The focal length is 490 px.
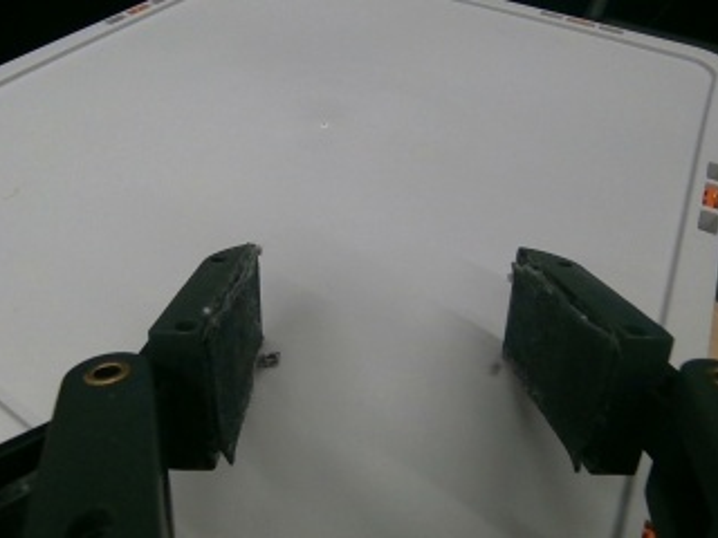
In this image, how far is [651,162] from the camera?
0.528 ft

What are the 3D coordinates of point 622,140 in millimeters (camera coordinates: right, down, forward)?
(90, -44, 169)

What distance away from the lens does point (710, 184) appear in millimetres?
149

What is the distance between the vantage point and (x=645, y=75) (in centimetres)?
19.9

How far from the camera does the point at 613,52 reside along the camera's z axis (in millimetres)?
211

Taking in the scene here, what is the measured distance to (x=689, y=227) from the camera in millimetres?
136

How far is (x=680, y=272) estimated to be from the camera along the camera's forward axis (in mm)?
124

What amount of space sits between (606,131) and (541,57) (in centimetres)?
5.4

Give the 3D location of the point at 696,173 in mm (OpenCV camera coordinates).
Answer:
(105, -30, 153)

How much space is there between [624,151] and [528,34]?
0.287ft

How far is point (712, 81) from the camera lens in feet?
0.642

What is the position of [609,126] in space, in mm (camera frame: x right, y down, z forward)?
(89, -51, 175)

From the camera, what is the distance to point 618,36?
22.3 cm

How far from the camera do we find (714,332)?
32.6 cm
